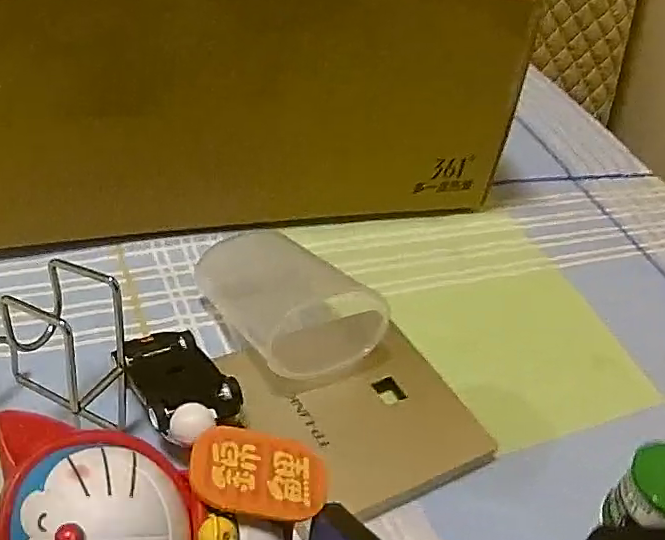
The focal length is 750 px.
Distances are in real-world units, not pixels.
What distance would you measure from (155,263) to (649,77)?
0.910 meters

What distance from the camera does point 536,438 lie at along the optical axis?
0.299 metres

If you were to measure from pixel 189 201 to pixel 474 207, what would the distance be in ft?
0.539

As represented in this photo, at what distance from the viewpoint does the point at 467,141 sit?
0.380 metres

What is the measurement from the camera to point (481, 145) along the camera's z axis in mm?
385

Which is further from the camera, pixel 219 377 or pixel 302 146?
pixel 302 146

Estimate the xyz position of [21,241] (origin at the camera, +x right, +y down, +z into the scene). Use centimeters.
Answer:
(-14.1, -1.5, 32.0)

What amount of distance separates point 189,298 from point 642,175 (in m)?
0.347

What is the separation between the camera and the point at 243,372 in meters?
0.282

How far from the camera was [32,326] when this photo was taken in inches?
11.62

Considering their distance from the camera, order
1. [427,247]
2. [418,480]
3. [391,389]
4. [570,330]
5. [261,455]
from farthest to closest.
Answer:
[427,247]
[570,330]
[391,389]
[418,480]
[261,455]

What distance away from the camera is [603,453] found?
298mm

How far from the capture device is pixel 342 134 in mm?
347

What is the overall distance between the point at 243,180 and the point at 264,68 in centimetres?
6.0

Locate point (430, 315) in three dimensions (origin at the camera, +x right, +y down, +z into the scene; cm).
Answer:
(4.6, 2.0, 34.5)

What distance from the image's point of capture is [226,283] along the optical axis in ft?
0.987

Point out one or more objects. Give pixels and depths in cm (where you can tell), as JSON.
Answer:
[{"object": "bottle", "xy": [663, 490], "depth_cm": 20.1}, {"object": "open cardboard box", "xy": [162, 122], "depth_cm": 30.7}, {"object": "flat beige box", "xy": [384, 430], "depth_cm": 27.5}, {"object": "black toy car", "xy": [183, 376], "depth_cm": 26.5}, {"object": "wire rack", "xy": [64, 341]}]

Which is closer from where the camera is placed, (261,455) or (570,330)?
(261,455)
